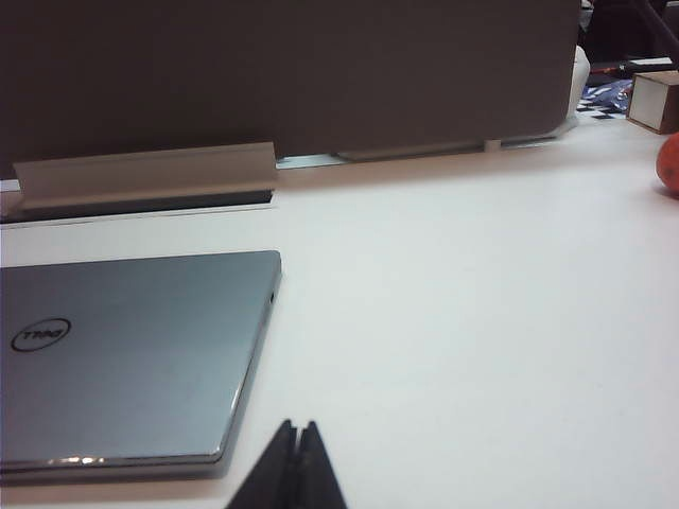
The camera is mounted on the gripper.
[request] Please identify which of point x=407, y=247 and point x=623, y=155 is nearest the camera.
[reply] point x=407, y=247
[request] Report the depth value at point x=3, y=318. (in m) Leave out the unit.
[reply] 0.380
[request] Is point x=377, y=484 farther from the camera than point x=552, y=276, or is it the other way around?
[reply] point x=552, y=276
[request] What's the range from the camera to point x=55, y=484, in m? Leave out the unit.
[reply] 0.265
